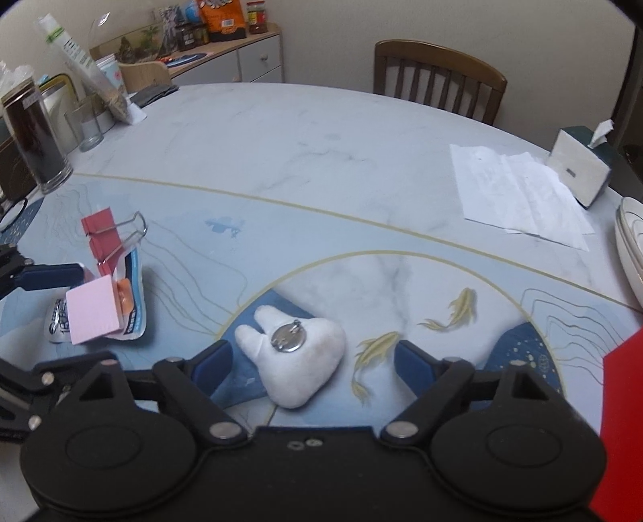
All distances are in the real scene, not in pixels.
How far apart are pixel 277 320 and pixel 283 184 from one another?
0.507ft

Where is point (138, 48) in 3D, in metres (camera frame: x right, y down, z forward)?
(-0.506, -0.650, 0.560)

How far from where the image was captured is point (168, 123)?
38.1 cm

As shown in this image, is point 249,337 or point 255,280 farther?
point 255,280

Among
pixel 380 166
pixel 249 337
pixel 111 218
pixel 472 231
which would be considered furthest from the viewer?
pixel 380 166

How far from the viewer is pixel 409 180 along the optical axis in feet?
0.895

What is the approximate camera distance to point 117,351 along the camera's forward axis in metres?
0.170

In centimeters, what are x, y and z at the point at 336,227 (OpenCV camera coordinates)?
(1.7, -3.7, 23.5)

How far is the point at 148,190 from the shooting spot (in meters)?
0.276

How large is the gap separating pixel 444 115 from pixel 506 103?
2.400 ft

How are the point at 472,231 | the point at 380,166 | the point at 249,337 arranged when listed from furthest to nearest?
1. the point at 380,166
2. the point at 472,231
3. the point at 249,337

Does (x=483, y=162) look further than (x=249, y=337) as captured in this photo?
Yes

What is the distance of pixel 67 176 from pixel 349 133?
413 mm

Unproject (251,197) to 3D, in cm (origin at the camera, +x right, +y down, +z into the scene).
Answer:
(-5.7, -6.9, 25.9)

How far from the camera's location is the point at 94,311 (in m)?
0.162

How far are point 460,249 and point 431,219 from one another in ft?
0.124

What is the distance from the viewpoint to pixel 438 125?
35.4 centimetres

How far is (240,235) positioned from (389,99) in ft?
1.142

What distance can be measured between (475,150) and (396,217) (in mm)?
183

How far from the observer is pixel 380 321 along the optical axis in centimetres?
18.6

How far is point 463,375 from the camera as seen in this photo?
81 millimetres

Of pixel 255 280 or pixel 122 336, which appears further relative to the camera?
pixel 255 280

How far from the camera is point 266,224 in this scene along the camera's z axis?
0.781ft
